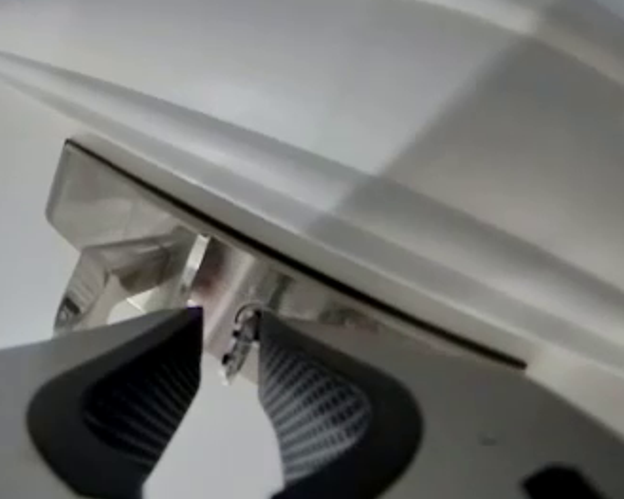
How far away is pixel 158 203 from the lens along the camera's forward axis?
0.485ft

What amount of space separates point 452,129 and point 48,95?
24.4 cm

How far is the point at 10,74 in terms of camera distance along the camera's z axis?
0.414 ft

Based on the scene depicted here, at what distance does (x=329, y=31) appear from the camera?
0.086 meters

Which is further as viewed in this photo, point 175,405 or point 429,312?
point 429,312

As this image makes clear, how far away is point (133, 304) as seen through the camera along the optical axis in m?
0.169

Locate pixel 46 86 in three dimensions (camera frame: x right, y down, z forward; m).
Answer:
(-0.186, -0.108, 0.122)

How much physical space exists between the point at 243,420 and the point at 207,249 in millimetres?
113

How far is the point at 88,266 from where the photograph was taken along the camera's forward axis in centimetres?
10.5

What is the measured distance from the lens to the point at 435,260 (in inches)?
4.45

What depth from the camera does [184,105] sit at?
109mm

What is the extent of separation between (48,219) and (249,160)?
20.3 cm

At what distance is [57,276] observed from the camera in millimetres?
183

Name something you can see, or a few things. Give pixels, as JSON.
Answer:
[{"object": "small key", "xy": [238, 342]}]

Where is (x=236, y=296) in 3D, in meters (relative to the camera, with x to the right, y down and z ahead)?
(-0.038, 0.026, 0.148)

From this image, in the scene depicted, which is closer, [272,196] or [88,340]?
[88,340]

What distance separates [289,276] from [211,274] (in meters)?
0.042

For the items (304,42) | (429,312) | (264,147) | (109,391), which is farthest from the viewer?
(429,312)
